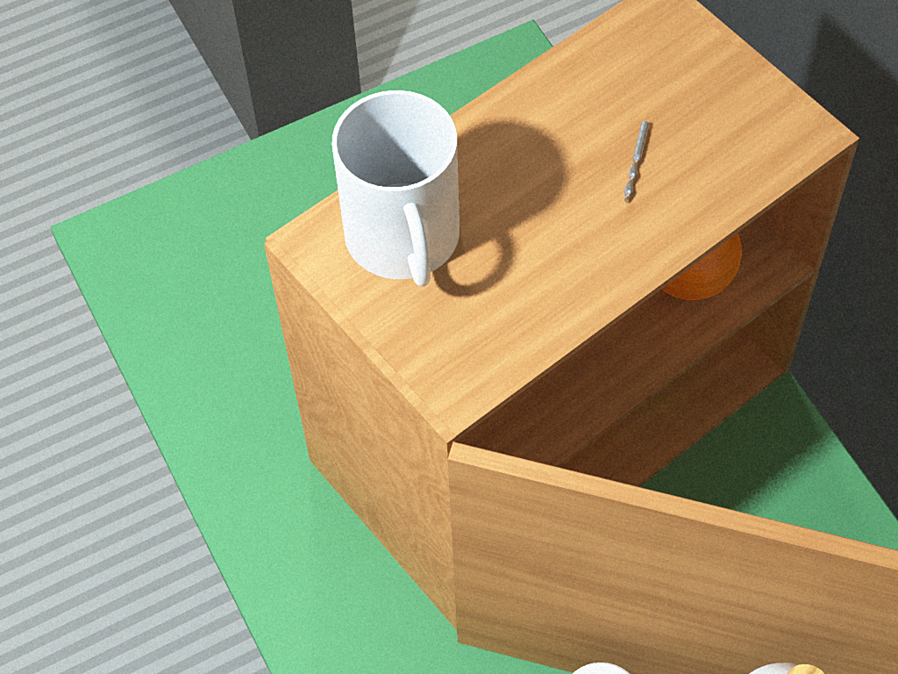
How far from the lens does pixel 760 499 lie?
1.556m

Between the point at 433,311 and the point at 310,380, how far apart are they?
20.1 centimetres

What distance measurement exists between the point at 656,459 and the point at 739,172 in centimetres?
36.4

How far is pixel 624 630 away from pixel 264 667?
1002 mm

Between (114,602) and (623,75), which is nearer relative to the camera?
(623,75)

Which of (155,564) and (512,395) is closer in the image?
(512,395)

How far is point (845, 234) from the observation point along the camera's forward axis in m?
1.809

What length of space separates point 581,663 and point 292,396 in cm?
38.2

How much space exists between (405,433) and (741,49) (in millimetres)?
409

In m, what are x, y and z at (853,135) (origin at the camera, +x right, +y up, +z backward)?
(0.309, 0.154, -1.310)

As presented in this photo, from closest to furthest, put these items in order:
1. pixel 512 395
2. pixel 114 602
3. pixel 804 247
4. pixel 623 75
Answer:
pixel 512 395
pixel 623 75
pixel 804 247
pixel 114 602

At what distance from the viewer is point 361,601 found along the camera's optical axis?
1.516 m

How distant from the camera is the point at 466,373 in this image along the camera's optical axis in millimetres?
1214

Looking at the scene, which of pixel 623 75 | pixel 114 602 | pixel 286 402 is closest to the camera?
pixel 623 75

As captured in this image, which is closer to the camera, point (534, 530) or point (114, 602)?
point (534, 530)

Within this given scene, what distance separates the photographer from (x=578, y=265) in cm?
125.7

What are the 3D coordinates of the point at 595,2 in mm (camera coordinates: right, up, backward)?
(241, 551, -2826)

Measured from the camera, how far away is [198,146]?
2.696 meters

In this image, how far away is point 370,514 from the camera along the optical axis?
4.959ft

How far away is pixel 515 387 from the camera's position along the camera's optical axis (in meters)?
1.207

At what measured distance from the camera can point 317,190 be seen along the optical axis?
174.1 cm

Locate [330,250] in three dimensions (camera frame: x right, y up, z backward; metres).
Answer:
(-0.088, 0.064, -1.269)

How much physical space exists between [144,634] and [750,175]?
4.228 feet
